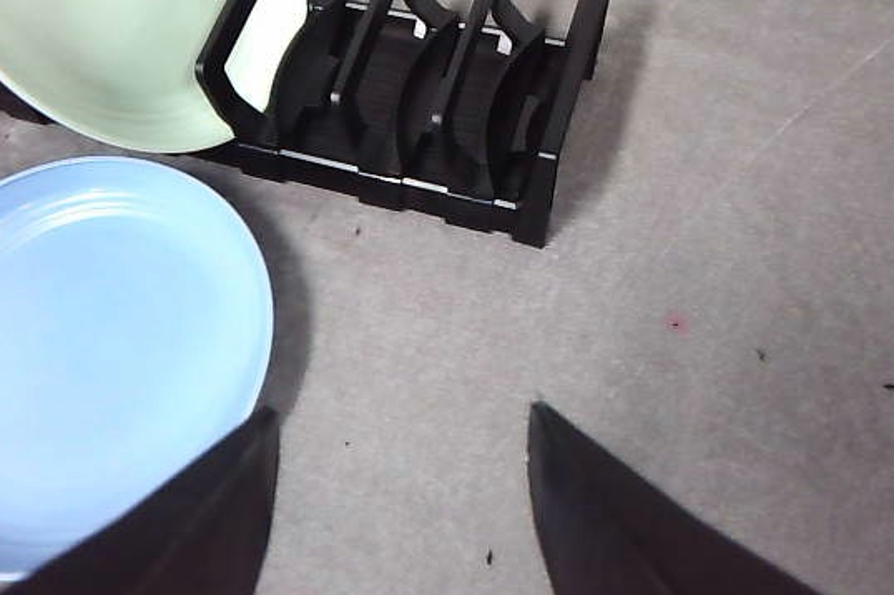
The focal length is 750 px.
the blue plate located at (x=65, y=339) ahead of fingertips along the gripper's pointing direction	0.22m
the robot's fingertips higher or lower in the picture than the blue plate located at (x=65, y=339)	Lower
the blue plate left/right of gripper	Left
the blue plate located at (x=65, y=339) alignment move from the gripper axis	0.16m left; 0.10m down
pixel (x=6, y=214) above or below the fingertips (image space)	Above
